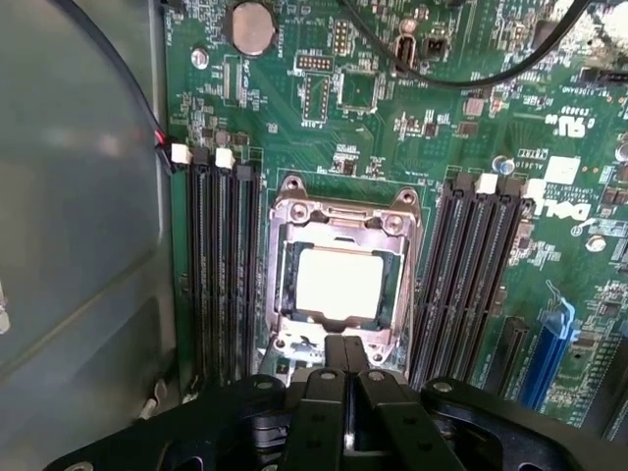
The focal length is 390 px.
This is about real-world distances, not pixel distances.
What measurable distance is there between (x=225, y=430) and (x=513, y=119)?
16.8 cm

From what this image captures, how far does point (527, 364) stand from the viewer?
215 mm

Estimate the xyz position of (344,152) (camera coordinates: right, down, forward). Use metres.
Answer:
(0.015, -0.042, 0.184)

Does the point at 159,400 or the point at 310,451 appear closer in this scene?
the point at 310,451

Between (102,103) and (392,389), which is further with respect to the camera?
(102,103)

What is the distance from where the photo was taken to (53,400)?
135 mm

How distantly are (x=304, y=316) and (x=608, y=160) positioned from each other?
0.16 meters

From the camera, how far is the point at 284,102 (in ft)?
0.58

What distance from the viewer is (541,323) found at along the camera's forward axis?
206 mm

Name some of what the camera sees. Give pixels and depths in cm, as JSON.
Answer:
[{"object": "green motherboard", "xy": [392, 148], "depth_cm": 18.0}, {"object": "square metal-framed socket", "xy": [344, 213], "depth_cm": 18.9}]

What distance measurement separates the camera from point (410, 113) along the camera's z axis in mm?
174

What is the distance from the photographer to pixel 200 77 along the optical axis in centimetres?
17.8

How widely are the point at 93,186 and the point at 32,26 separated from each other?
5.3 cm

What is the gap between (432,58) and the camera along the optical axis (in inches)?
6.38

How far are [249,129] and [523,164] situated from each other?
129mm

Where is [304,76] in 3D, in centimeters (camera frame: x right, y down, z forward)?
(-0.4, -7.4, 17.3)

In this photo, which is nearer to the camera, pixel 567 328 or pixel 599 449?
pixel 599 449

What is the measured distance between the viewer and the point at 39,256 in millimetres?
120
